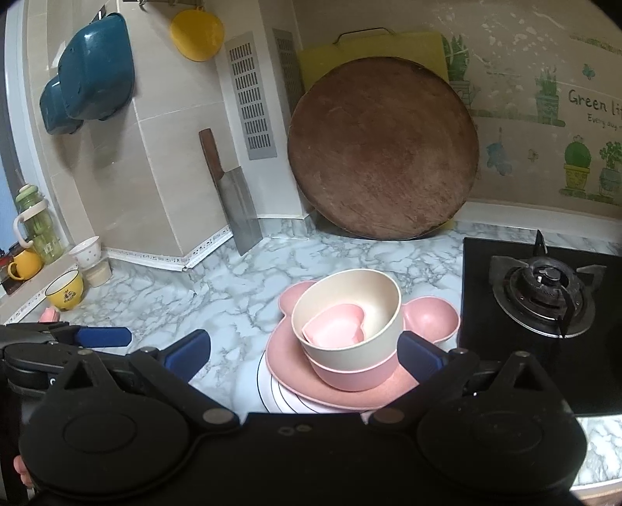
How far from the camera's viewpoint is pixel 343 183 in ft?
1.883

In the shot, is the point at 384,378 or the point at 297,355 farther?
the point at 297,355

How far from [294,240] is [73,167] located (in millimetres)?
710

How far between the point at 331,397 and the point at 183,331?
1.004ft

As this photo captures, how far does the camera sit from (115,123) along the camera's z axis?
436 mm

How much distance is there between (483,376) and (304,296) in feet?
0.817

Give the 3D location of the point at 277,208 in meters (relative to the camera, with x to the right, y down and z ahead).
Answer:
(-0.066, -0.137, 0.691)

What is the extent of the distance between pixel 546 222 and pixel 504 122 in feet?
0.850

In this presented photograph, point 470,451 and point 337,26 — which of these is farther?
point 337,26

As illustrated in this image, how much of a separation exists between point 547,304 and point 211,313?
0.563 metres

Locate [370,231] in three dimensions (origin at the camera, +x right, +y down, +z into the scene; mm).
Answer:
(142, -72, 617)

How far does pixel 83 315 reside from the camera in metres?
0.574

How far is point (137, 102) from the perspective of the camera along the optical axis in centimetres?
39.6

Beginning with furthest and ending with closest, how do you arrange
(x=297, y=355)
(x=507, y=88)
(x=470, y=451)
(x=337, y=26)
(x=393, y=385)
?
(x=337, y=26), (x=507, y=88), (x=297, y=355), (x=393, y=385), (x=470, y=451)

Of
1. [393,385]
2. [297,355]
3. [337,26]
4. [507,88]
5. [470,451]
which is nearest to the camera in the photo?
[470,451]

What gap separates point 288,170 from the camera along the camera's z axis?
2.041ft

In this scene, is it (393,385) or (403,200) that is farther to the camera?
(403,200)

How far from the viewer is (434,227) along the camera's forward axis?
1.826 ft

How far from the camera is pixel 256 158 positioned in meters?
0.639

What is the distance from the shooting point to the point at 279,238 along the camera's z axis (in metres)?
0.724

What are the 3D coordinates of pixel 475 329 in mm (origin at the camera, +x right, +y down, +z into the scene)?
(238, 91, 348)

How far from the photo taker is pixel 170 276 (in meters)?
0.592

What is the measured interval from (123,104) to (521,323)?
0.754m
